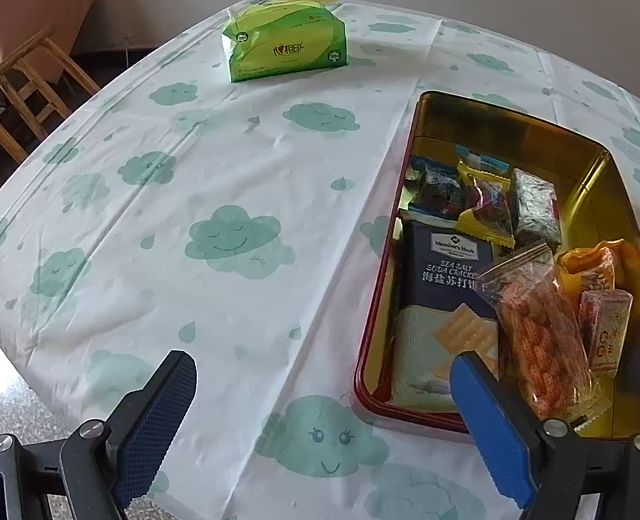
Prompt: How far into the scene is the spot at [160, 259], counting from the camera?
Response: ~23.2 cm

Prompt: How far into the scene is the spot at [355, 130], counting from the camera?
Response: ~29.6 cm

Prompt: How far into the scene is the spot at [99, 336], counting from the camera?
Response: ~20.1 cm

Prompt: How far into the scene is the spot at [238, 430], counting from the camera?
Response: ~17.1 cm

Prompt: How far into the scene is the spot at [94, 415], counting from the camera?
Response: ~17.2 cm

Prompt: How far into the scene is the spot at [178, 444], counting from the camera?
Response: ~16.6 cm

